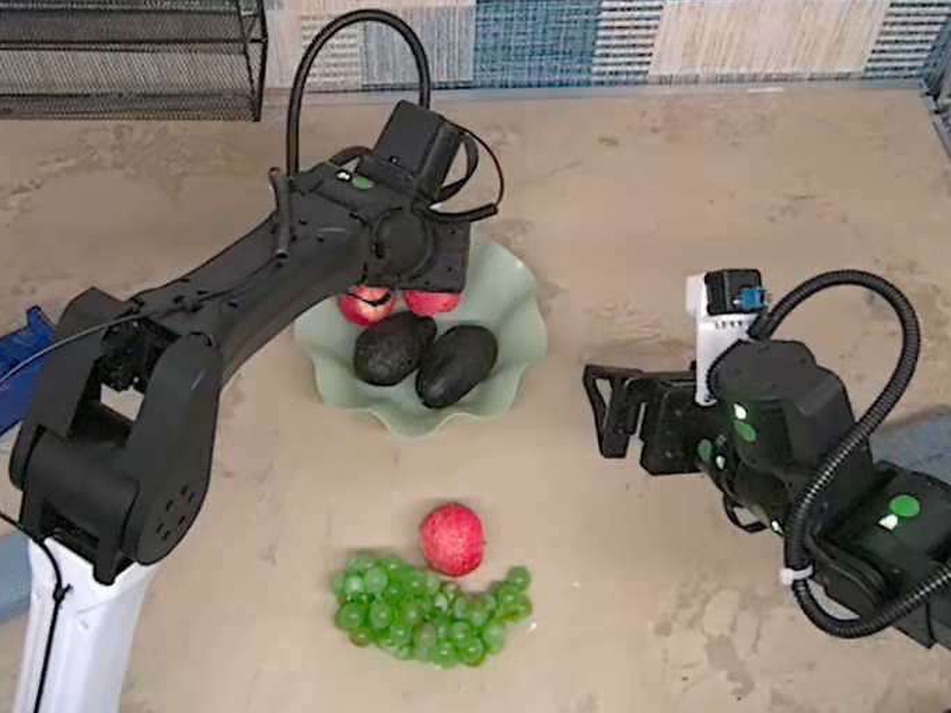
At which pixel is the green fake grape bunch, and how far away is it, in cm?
(395, 603), 82.7 cm
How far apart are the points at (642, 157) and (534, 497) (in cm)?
43.8
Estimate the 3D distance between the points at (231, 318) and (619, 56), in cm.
77.7
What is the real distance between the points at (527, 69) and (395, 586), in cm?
64.1
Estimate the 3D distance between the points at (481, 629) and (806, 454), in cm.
32.9
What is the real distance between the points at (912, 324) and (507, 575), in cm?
40.1
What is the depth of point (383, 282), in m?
0.90
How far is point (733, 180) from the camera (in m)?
1.16
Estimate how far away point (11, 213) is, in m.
1.13
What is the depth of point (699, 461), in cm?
71.6
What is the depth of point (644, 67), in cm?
126.2
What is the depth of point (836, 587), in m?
0.60
